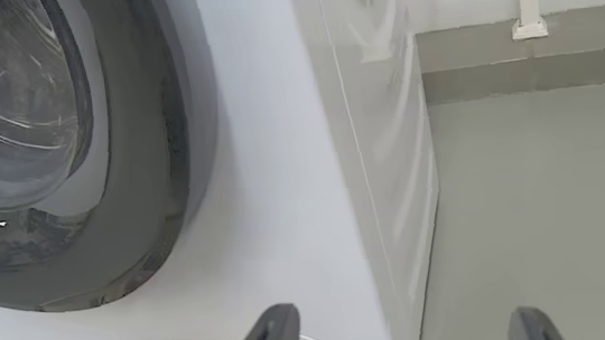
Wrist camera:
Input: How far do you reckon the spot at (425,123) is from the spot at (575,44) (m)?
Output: 0.456
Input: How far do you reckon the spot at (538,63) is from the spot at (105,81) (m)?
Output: 0.835
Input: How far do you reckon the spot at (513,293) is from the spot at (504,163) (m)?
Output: 0.289
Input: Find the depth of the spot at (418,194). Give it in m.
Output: 0.662
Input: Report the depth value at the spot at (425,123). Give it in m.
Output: 0.730
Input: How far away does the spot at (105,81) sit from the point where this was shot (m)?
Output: 0.368
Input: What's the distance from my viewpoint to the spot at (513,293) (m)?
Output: 0.619
